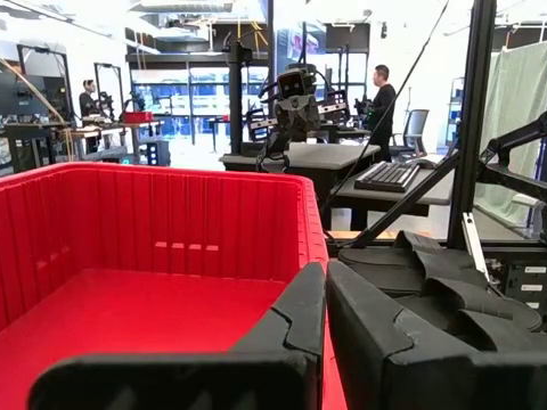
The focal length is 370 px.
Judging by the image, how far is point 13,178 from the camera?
50.2 cm

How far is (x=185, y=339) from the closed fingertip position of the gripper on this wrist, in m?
0.447

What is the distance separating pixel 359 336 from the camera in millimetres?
70

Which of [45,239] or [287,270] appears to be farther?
[287,270]

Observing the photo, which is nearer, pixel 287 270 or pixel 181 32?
pixel 287 270

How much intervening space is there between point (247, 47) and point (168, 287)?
1.001 metres

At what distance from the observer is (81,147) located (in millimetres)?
4801

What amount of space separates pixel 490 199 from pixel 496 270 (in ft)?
13.298

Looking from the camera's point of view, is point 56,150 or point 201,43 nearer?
point 56,150

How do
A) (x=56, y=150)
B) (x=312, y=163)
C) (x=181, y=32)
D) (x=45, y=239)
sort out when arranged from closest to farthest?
1. (x=45, y=239)
2. (x=312, y=163)
3. (x=56, y=150)
4. (x=181, y=32)

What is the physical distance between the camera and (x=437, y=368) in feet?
0.140

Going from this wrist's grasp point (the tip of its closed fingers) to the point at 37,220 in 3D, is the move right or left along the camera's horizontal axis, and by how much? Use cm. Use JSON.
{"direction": "left", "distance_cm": 35.8}

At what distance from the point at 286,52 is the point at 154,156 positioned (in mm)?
5276

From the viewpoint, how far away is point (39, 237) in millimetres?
553

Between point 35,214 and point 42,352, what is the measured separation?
0.652 ft

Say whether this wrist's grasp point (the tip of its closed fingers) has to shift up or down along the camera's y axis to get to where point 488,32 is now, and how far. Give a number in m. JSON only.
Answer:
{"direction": "up", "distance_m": 0.352}

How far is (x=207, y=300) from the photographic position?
60.8cm

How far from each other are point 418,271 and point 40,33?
246.45 inches

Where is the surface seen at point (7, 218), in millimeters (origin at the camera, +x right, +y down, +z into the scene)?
(-345, 17, 488)

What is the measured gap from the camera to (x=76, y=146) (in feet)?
15.460

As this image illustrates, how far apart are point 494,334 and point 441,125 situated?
5.428m

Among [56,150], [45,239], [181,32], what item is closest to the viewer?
[45,239]

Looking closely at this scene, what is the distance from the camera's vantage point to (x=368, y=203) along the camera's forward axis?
1.132 m

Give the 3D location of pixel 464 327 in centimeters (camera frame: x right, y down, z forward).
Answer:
(24.3, 15.6, 45.7)

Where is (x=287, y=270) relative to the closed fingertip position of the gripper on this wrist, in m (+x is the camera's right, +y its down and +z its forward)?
(0.013, 0.101, 0.576)

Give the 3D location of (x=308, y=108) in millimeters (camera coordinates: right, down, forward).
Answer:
(62, -171, 656)

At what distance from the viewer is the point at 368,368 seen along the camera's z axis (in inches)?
2.60
